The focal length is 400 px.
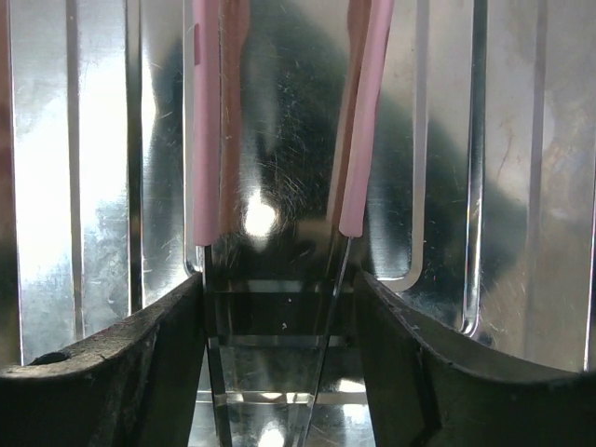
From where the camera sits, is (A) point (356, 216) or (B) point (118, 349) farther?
(A) point (356, 216)

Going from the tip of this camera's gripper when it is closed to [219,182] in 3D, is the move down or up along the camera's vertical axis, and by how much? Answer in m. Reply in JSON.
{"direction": "up", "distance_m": 0.037}

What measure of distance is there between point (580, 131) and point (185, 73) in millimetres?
149

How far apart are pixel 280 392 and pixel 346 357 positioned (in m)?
0.03

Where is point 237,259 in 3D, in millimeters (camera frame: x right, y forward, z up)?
(-23, 151, -13)

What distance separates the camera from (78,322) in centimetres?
15.3

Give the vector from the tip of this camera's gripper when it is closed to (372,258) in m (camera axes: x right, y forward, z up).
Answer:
(0.034, 0.004, 0.008)

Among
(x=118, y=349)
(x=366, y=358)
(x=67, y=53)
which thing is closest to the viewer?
(x=118, y=349)

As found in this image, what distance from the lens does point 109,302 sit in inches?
6.00

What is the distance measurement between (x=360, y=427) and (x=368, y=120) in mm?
116

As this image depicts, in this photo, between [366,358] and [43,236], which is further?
[43,236]

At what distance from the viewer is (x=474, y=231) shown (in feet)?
0.50

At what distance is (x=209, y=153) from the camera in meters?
0.13

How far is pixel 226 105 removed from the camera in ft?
0.48

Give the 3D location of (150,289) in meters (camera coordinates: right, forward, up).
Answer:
(-0.056, 0.153, -0.025)

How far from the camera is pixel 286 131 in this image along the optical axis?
0.15 metres

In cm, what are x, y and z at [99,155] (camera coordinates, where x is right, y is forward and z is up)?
(-7.5, 15.0, 2.5)

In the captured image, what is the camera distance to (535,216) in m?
0.15

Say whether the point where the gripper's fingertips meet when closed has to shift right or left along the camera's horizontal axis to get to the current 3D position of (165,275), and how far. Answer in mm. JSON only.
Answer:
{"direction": "left", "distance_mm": 45}

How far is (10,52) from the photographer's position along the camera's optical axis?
14.7 cm

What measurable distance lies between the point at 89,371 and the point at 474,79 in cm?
15.2

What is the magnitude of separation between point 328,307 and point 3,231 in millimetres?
127

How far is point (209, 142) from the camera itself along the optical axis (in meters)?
0.13

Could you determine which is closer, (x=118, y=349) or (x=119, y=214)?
(x=118, y=349)

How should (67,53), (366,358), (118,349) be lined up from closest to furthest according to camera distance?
(118,349), (366,358), (67,53)

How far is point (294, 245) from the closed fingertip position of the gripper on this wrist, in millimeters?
14

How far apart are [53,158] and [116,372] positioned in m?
0.12
